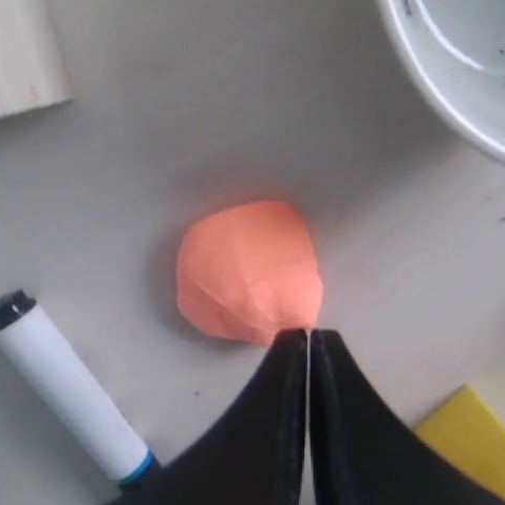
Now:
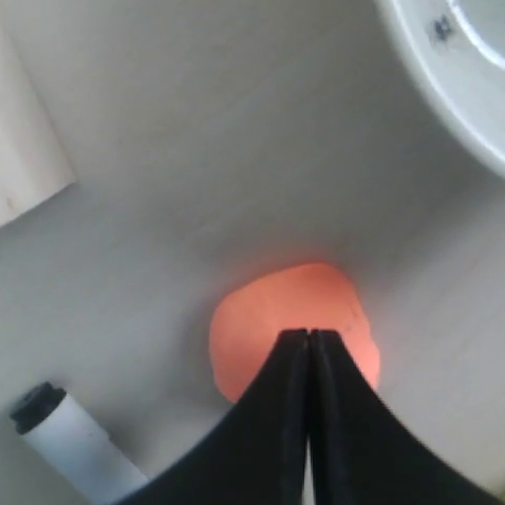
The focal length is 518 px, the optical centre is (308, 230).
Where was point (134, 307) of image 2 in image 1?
[110, 225]
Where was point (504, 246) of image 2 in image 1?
[434, 204]
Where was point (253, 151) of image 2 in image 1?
[234, 95]
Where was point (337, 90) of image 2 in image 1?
[311, 51]
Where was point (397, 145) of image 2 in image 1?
[356, 106]
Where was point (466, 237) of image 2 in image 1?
[404, 192]
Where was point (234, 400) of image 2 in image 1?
[194, 316]
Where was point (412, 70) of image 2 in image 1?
[386, 19]
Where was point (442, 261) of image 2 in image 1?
[383, 211]
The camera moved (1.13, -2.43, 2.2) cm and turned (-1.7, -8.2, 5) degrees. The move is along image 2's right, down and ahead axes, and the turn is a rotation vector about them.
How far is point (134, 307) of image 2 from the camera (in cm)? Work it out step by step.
In image 1: (110, 225)
Lens distortion: small
With the camera's turn undone = (110, 225) rotated by (1.7, 8.2, -5) degrees = (191, 224)
Parallax in y = 224 - 307 = -83 px
Pixels from centre = 224 - 230 = -6 px
Depth = (focal length * move down - pixels from centre * move ahead) / parallax = (518 * (-2.43) - (-6) * 2.2) / (-83) = (-1258.74 - (-13.2)) / (-83) = -1245.54 / (-83) = 15.0 cm
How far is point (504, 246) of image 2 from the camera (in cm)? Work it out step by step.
In image 1: (434, 204)
Lens distortion: small
With the camera's turn undone = (434, 204) rotated by (1.7, 8.2, -5) degrees = (513, 172)
Parallax in y = 172 - 246 = -74 px
Pixels from centre = 172 - 230 = -58 px
Depth = (focal length * move down - pixels from centre * move ahead) / parallax = (518 * (-2.43) - (-58) * 2.2) / (-74) = (-1258.74 - (-127.6)) / (-74) = -1131.14 / (-74) = 15.3 cm
